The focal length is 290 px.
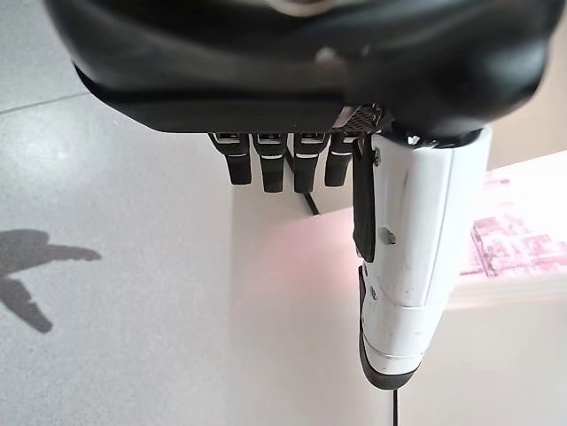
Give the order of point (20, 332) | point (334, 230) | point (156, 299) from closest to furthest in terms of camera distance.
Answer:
point (20, 332)
point (156, 299)
point (334, 230)

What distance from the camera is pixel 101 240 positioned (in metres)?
0.357

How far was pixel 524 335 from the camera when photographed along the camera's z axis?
1074 mm

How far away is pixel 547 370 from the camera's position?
96.6 cm

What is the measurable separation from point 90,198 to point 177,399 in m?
0.283

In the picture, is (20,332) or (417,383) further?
(417,383)

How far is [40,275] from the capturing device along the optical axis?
301mm

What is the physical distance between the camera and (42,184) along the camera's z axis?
0.325m

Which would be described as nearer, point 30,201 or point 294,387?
point 30,201

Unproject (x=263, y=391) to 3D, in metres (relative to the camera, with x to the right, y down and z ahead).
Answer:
(-0.047, 0.312, 0.490)

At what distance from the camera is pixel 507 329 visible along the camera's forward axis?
112.2 cm

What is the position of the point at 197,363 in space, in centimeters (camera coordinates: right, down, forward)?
(-13.5, 22.1, 41.0)

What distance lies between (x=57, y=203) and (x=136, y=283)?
132mm

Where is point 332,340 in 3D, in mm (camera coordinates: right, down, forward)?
(101, 321, 701)

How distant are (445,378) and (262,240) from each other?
1.040 meters

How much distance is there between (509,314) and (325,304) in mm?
930

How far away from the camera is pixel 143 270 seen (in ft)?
1.275

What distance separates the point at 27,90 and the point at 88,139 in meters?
0.078

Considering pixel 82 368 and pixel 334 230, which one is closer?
pixel 82 368

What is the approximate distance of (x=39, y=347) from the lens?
0.931 ft

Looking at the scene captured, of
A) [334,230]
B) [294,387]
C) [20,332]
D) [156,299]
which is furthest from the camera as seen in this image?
[334,230]

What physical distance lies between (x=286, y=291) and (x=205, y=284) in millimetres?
210

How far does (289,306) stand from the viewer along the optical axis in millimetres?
609
